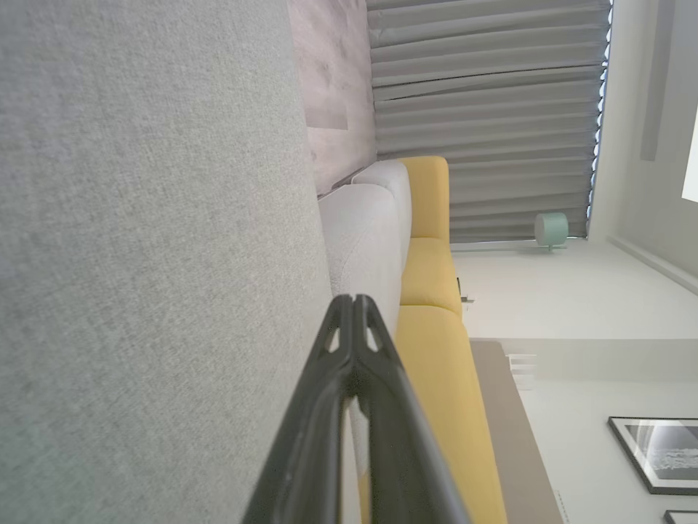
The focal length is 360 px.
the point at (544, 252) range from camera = 3.18 meters
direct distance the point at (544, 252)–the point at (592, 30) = 1.87 meters
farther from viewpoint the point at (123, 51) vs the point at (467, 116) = the point at (467, 116)
